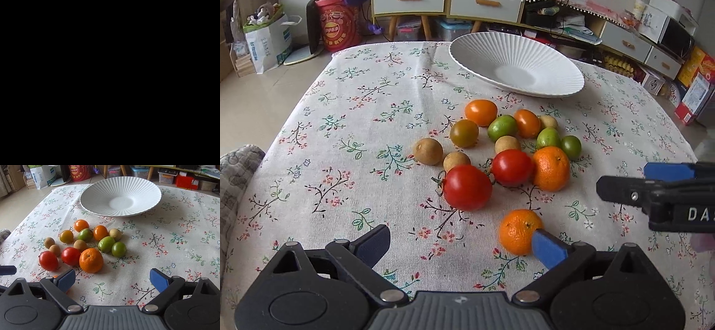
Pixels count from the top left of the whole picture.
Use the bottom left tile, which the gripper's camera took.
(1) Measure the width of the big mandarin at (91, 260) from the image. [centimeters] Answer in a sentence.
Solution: To fit around the big mandarin at (91, 260), the fingers should spread 4.0 centimeters.
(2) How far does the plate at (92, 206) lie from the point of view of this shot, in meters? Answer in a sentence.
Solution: In this image, the depth of the plate at (92, 206) is roughly 0.308 meters.
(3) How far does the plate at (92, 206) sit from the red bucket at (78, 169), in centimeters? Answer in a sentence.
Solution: The estimated distance from the plate at (92, 206) to the red bucket at (78, 169) is 117.3 centimeters.
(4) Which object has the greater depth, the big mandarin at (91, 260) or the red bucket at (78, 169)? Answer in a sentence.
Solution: Between the red bucket at (78, 169) and the big mandarin at (91, 260), the one that lies farther from the camera is the red bucket.
